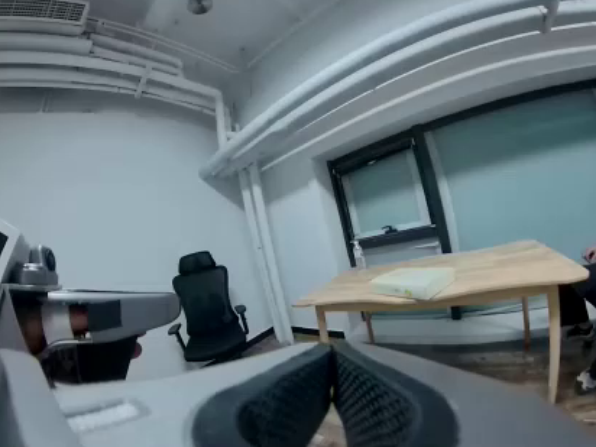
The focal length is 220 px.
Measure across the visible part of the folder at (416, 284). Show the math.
Real size ≈ 36.3 cm
Endpoints: (371, 284), (450, 284)
Size in pixels = 450 - 371 = 79 px
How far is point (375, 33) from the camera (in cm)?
139.6
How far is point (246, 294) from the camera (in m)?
2.391
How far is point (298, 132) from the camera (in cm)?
189.4
